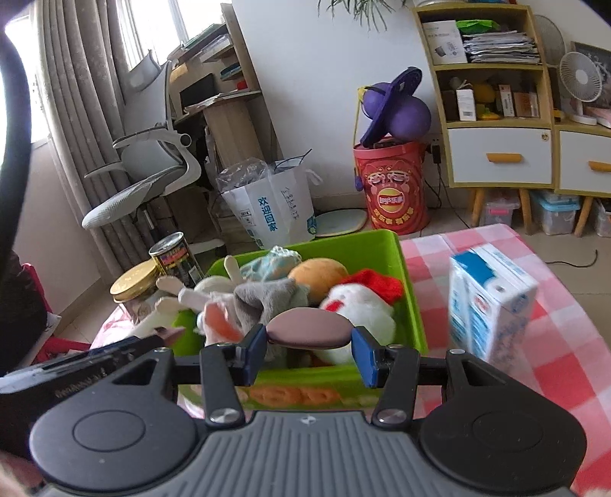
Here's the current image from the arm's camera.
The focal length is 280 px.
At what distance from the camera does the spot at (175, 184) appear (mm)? I'd estimate 1040 millimeters.
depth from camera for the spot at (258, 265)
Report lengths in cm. 33.7 centimeters from the camera.
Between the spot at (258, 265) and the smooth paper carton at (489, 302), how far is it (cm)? My estimate is 25.4 centimeters.
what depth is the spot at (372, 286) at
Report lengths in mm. Depth: 264 millimeters.
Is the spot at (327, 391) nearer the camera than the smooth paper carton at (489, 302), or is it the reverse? the smooth paper carton at (489, 302)
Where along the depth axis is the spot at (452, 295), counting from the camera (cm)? Close to 20.8 centimeters.
